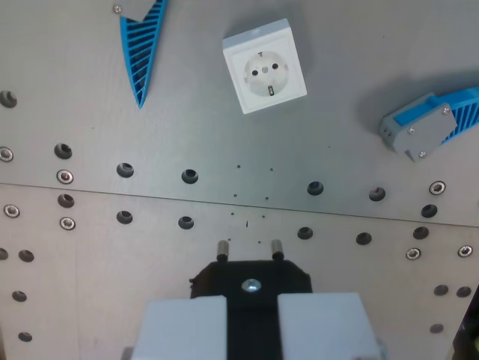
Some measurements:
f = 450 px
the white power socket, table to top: 5 centimeters
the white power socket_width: 6 centimeters
